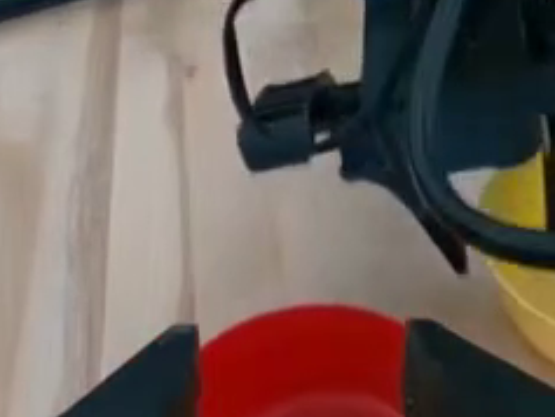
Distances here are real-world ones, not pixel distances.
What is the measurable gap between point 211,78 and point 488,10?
30.4cm

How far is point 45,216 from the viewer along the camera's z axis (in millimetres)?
441

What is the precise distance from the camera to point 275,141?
298mm

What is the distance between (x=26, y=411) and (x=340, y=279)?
0.525ft

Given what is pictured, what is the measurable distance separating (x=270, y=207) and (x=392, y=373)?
5.40 inches

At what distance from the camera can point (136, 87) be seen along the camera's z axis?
0.518 metres

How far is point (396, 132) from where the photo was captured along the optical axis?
284 mm

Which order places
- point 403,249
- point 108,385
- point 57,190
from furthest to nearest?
point 57,190, point 403,249, point 108,385

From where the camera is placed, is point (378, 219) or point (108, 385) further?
point (378, 219)

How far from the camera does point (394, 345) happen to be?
11.33 inches

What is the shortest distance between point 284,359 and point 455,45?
0.145 meters

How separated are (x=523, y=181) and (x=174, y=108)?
24.9 cm

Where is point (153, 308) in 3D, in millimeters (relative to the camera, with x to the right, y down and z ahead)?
(-63, 50, 374)

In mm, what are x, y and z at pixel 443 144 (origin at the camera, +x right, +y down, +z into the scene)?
(50, -19, 235)

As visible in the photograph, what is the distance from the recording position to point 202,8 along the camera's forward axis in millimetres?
574

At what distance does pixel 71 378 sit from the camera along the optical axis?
35.3 cm

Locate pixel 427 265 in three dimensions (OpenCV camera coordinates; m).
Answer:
(0.069, 0.027, 0.359)

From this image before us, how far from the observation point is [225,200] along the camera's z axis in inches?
16.49

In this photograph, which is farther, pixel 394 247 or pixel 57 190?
pixel 57 190

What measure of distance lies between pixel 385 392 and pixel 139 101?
0.922ft

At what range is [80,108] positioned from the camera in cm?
51.4

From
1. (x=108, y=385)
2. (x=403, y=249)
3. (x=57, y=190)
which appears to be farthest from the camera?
(x=57, y=190)
